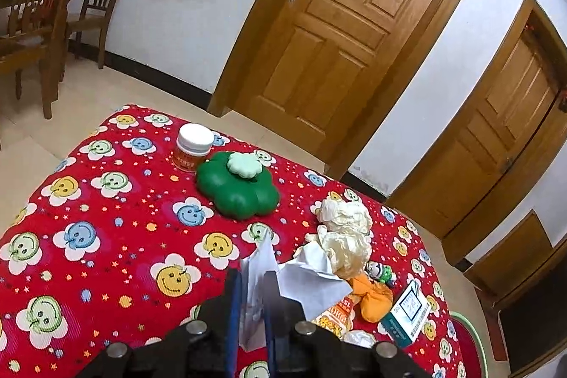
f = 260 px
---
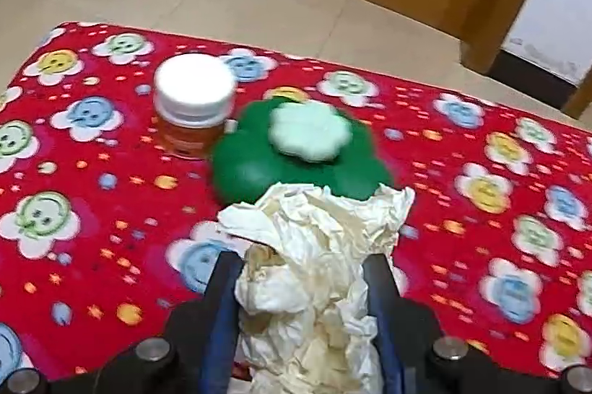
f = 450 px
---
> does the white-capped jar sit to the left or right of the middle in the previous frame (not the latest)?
left
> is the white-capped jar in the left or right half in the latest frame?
left
